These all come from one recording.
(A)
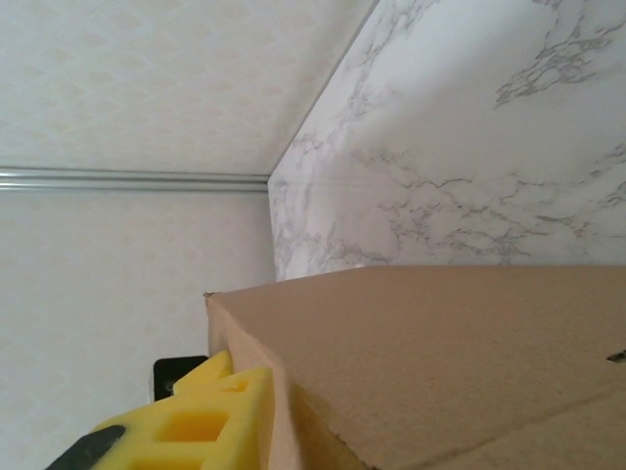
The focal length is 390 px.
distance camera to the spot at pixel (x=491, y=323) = 117 mm
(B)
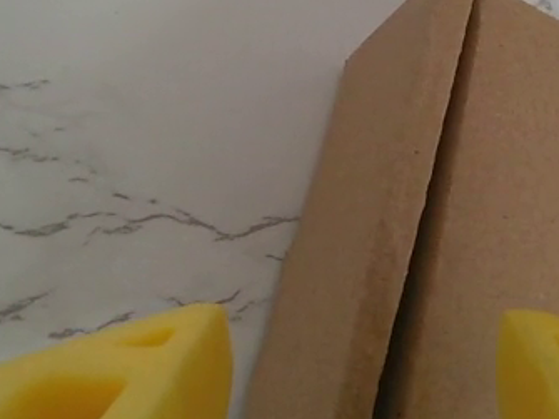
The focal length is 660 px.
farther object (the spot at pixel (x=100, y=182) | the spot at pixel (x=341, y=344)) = The spot at pixel (x=100, y=182)
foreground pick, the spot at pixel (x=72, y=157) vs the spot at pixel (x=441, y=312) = The spot at pixel (x=441, y=312)
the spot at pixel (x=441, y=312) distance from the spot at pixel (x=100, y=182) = 77 mm
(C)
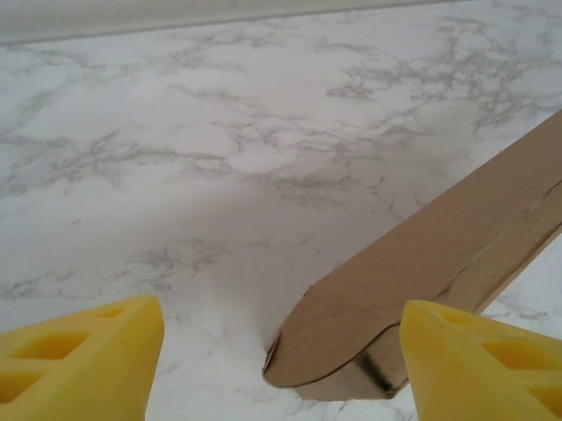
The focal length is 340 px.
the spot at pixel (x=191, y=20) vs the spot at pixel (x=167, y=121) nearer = The spot at pixel (x=167, y=121)
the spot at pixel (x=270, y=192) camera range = 368 mm
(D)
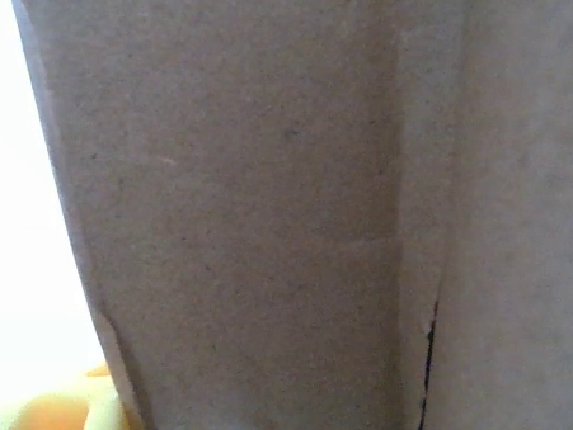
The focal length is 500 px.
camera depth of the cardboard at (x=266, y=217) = 62 mm
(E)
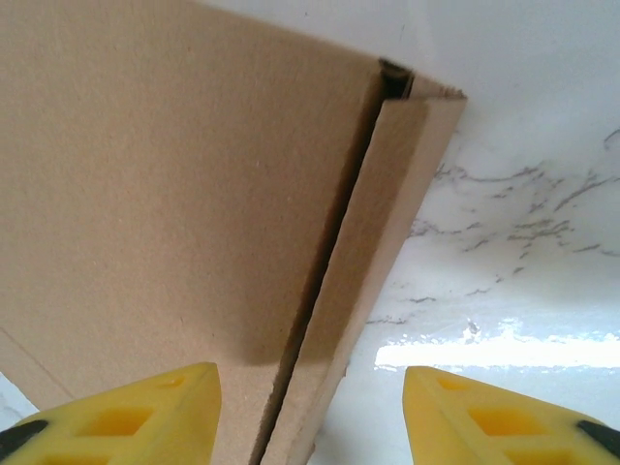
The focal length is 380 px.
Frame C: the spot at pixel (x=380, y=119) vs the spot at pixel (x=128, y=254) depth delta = 118 mm
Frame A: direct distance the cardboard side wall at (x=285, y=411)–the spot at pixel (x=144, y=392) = 669 mm
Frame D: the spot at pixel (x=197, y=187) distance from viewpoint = 61 mm
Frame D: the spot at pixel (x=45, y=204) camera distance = 263 mm
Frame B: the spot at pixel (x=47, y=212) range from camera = 140 mm
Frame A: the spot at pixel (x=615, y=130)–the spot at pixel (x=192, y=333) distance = 686 mm
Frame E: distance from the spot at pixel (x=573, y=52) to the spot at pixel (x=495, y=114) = 20 mm
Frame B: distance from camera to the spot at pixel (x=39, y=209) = 139 mm
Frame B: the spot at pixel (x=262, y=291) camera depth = 152 mm
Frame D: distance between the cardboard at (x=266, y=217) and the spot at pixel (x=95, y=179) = 21 mm
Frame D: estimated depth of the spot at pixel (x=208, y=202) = 61 mm
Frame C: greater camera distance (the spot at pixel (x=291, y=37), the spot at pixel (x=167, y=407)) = The spot at pixel (x=291, y=37)
